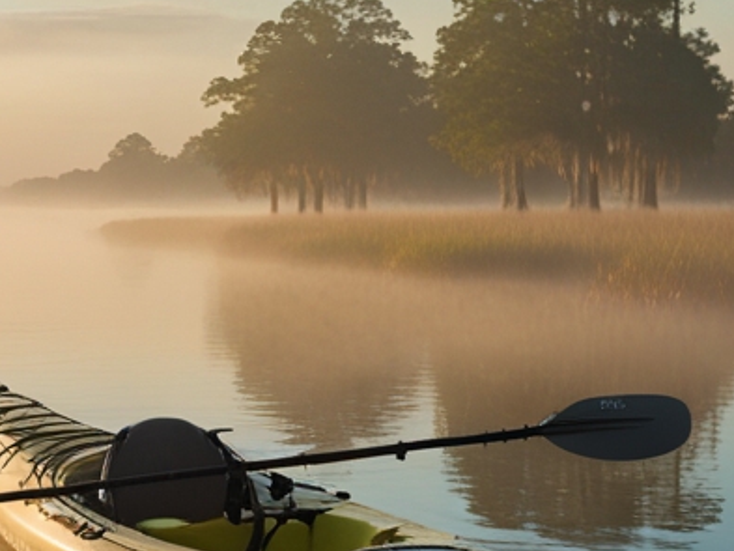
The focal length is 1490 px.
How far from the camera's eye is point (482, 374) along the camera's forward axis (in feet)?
61.1

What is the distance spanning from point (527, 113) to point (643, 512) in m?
40.7

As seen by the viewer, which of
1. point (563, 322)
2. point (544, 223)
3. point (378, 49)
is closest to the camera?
point (563, 322)

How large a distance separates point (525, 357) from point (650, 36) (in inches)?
1373

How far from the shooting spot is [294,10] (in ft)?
220

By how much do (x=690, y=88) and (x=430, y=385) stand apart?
37.7m

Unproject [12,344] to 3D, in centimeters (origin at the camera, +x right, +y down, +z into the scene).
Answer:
(-529, 106, 2192)

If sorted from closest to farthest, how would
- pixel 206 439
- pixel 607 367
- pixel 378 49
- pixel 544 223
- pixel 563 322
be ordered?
1. pixel 206 439
2. pixel 607 367
3. pixel 563 322
4. pixel 544 223
5. pixel 378 49

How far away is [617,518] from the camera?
11130 mm

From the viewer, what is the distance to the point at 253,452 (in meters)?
13.4

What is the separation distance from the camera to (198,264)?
145 ft

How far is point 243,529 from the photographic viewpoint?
851 centimetres

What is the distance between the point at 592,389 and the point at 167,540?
9.41 meters

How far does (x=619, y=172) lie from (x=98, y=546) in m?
49.3

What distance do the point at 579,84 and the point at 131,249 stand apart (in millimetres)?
17475

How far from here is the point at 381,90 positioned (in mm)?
65952

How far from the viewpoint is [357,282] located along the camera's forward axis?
34277 millimetres

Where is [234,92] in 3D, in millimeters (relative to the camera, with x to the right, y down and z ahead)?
(-5885, -8169, 66346)

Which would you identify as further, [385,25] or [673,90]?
[385,25]

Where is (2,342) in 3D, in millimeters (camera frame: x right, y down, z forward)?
(-5487, 1045, 22133)

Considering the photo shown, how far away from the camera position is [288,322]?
2562 centimetres

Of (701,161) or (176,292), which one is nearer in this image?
(176,292)

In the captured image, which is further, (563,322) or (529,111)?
(529,111)
